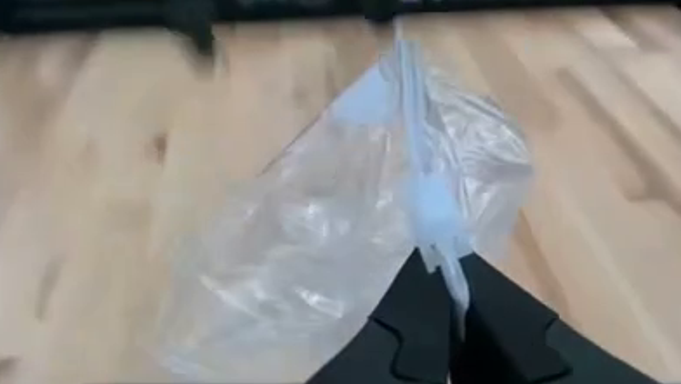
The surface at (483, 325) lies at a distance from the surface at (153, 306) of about 10.5 inches.
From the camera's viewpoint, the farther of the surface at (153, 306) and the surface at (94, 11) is the surface at (94, 11).
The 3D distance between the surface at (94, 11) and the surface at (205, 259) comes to 14.7 inches.
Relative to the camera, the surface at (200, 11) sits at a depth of 4.6 inches.
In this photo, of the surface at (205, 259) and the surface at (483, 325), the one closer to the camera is the surface at (483, 325).
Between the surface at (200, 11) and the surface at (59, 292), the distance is 10.1 inches.
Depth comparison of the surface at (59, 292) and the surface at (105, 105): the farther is the surface at (105, 105).
